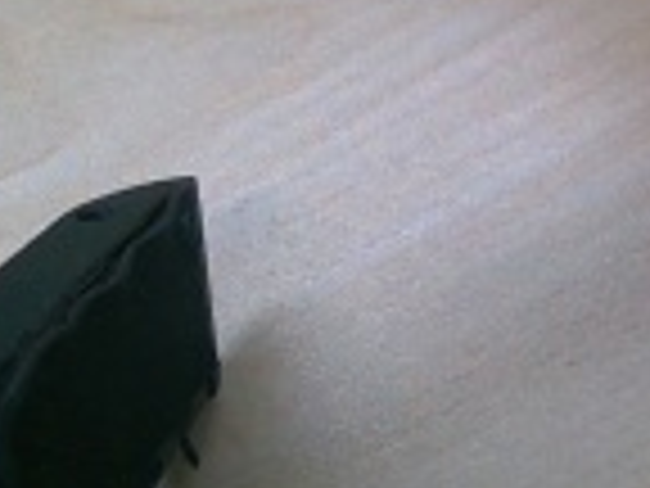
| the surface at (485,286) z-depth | 10.7 cm |
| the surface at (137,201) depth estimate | 8.9 cm |
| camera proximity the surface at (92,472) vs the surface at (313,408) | The surface at (92,472) |
